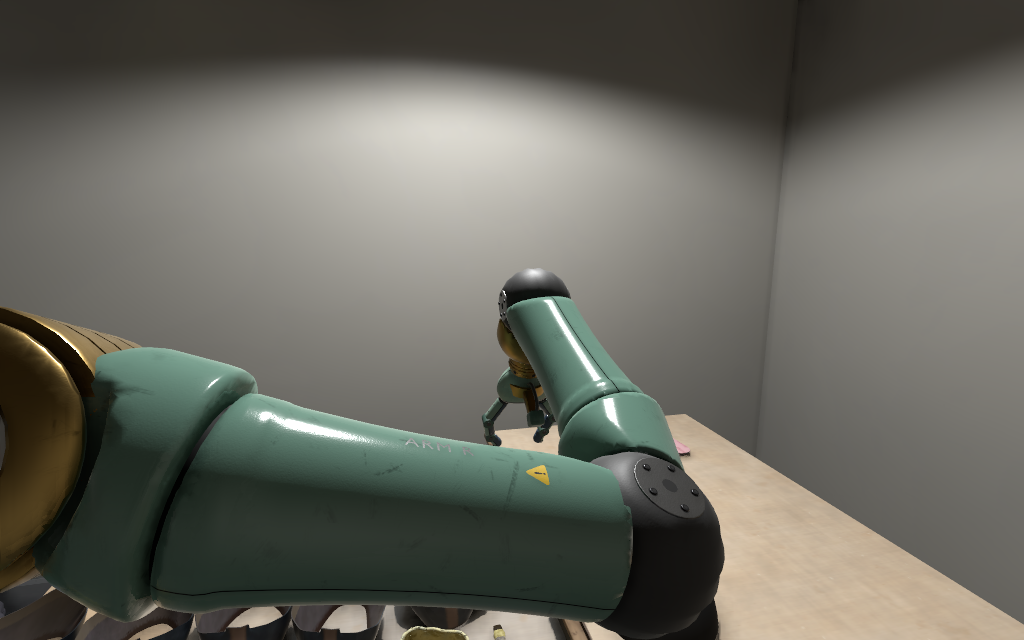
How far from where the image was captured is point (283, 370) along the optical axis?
5.572 ft

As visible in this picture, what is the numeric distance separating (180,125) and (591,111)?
1.328 metres

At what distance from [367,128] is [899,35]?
1.683m

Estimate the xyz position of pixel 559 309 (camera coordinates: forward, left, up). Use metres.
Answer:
(0.408, -0.039, 0.009)

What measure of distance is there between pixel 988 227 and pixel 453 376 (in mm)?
1630

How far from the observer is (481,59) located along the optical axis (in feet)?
5.496

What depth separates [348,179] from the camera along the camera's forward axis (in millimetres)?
1644

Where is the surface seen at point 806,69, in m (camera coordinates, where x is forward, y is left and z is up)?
(1.875, -1.107, 0.941)

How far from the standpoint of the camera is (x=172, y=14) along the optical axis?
1.459m

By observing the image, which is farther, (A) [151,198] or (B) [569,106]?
(B) [569,106]

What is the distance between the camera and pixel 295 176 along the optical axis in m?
1.606

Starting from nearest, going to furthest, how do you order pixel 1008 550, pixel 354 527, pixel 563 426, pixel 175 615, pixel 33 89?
pixel 354 527 → pixel 563 426 → pixel 175 615 → pixel 1008 550 → pixel 33 89

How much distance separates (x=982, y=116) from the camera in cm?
132.5

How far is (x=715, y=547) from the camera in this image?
0.230 metres

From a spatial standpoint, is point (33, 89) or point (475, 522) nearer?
point (475, 522)

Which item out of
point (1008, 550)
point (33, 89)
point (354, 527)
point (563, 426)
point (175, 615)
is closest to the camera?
point (354, 527)

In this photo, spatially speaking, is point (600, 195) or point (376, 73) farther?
point (600, 195)

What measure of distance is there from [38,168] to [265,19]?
787mm

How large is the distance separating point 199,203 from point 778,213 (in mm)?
2119

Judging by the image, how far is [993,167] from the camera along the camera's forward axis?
1.305m

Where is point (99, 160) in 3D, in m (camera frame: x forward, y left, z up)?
(1.478, 1.222, 0.473)

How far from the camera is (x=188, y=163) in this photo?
1.532m

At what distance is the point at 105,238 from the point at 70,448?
1.764m
